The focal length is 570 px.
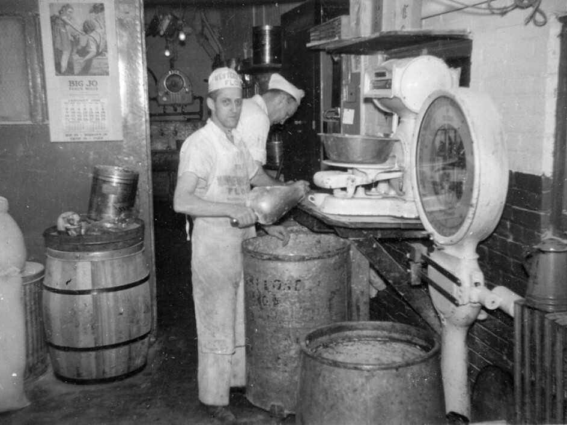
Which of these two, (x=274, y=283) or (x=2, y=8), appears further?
(x=2, y=8)

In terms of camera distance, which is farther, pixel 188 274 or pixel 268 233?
pixel 188 274

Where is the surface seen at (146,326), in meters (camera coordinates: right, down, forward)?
(-0.94, 0.79, 3.98)

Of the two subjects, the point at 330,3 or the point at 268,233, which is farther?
the point at 330,3

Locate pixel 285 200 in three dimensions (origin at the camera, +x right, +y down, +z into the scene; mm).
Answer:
(8, -62, 3024)

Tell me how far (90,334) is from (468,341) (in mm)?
2345

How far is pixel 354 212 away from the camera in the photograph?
2.79 m

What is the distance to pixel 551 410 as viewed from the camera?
1.96 meters

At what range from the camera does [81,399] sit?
12.0 ft

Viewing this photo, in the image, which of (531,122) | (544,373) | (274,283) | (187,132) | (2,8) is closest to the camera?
(544,373)

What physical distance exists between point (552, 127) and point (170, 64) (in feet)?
29.2

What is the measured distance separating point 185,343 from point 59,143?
5.99 ft

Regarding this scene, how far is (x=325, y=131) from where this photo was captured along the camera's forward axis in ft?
15.9

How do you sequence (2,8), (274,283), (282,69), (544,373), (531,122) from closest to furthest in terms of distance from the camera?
(544,373)
(531,122)
(274,283)
(2,8)
(282,69)

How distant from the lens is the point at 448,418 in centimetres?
241

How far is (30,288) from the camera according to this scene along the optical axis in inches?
156

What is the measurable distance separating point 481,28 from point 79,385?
328 centimetres

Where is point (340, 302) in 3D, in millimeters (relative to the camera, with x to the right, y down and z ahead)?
(300, 474, 3027)

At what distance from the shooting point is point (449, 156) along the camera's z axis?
7.42 feet

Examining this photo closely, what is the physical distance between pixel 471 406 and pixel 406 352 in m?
0.73

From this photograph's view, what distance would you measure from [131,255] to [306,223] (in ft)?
4.29

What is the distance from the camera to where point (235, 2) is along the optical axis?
9.64m

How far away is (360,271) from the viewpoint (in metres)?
3.00
